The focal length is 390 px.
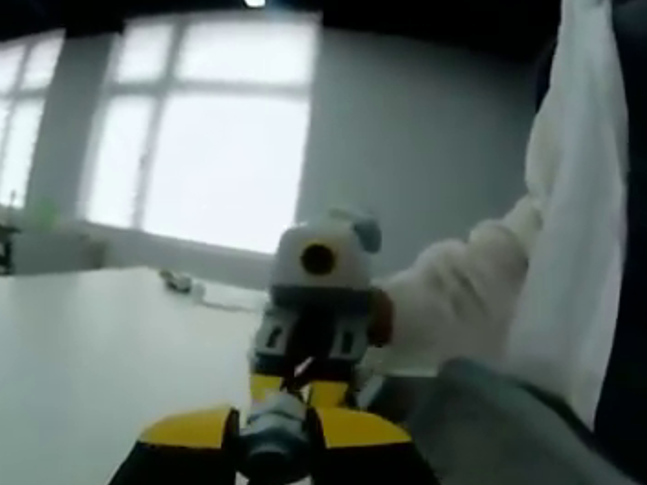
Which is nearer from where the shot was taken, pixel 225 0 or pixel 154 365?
pixel 154 365

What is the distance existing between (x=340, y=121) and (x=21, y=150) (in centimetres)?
267.2

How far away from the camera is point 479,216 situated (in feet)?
7.656

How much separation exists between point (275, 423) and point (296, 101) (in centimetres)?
252.2

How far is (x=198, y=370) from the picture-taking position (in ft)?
2.495

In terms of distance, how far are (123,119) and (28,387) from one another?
2530mm

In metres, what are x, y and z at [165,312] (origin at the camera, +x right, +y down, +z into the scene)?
(-0.522, 0.236, 1.200)

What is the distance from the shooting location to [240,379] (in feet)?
2.492

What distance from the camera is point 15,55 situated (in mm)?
2507

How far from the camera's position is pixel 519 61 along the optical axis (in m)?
2.324

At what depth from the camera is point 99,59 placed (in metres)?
2.468

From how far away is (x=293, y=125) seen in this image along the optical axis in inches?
95.38

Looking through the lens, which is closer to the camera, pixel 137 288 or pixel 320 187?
pixel 137 288

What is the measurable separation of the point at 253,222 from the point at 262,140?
21.34 inches

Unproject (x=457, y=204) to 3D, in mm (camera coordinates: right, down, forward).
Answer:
(857, -237, 2345)

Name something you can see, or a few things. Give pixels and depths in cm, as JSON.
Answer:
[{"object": "gland", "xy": [273, 431], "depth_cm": 9.8}]

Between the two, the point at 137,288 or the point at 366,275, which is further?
the point at 137,288

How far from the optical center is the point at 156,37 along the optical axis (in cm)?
246.6
